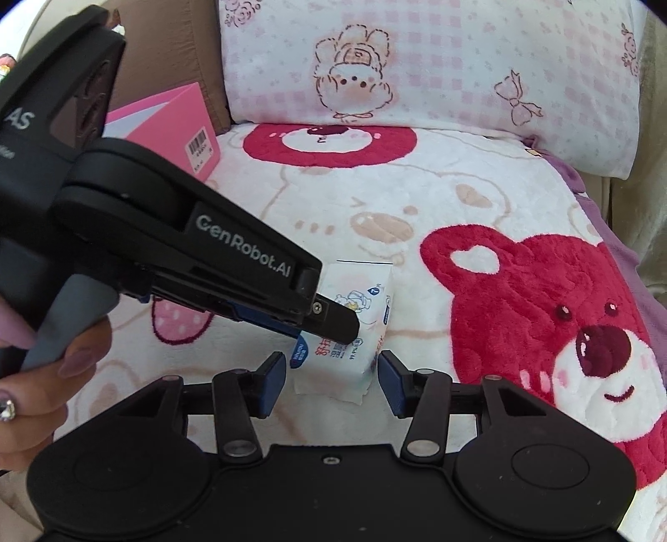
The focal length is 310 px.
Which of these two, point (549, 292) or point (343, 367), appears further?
point (549, 292)

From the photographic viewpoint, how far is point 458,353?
15.9 cm

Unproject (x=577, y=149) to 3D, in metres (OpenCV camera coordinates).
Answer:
(0.344, -0.194, 0.294)

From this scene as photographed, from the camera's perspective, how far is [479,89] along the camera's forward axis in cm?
28.8

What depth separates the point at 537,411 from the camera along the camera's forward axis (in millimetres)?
65

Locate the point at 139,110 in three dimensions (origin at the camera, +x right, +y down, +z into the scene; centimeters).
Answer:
(-24.4, -22.8, 29.2)

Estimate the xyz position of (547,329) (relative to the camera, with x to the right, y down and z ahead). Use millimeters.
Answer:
(133, 24, 156)

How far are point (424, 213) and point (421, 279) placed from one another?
0.074 metres

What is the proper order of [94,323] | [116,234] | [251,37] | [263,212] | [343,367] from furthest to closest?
[251,37]
[263,212]
[343,367]
[94,323]
[116,234]

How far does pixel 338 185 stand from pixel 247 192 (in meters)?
0.090

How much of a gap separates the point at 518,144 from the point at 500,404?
0.378 m

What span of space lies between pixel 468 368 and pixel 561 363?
62 millimetres

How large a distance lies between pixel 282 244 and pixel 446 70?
0.352 metres

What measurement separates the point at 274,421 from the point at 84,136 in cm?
17.0

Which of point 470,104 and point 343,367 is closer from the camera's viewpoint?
point 343,367

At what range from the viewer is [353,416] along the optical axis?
0.479 ft

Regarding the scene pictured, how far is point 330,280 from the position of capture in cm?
16.6

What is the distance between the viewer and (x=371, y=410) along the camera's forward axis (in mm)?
147

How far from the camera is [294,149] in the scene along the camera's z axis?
333 mm

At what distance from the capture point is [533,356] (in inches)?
5.84

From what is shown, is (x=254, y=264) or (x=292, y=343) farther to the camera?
(x=292, y=343)

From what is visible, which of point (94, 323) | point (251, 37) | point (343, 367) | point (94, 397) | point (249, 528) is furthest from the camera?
point (251, 37)

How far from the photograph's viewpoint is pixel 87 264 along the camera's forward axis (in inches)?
3.18
